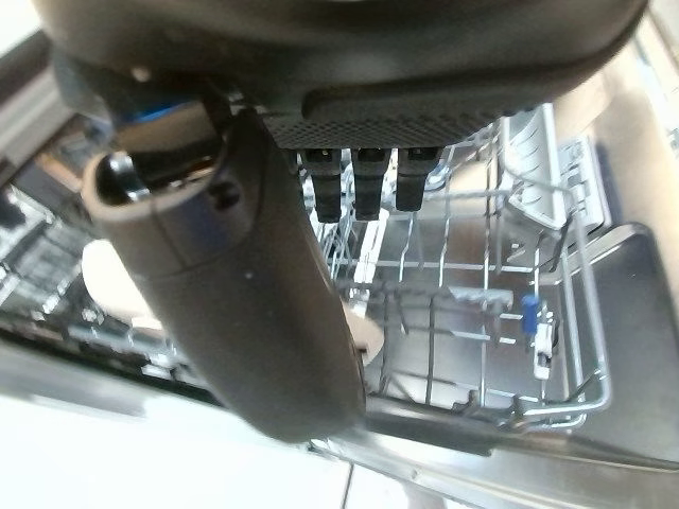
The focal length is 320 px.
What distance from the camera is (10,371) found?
18.8cm

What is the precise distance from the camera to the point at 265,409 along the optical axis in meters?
0.076

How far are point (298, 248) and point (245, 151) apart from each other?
0.065 ft

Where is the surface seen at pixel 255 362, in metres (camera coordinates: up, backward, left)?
(-0.020, -0.065, 0.017)

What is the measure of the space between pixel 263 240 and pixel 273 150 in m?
0.016

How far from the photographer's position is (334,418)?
88mm

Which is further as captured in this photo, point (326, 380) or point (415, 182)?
point (415, 182)

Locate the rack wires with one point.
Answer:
(477, 265)

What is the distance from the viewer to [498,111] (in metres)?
0.069

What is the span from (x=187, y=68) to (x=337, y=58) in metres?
0.023

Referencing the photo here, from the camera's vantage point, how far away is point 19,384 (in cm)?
19.0

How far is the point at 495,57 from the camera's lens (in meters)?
0.053

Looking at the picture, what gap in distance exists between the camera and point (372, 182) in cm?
16.2

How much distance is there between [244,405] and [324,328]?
0.089ft

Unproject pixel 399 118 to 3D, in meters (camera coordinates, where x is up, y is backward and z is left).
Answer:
(0.032, -0.071, -0.013)

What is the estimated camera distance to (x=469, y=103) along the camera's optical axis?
64 mm

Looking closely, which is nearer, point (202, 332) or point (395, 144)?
point (202, 332)

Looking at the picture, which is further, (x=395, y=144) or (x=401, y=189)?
(x=401, y=189)
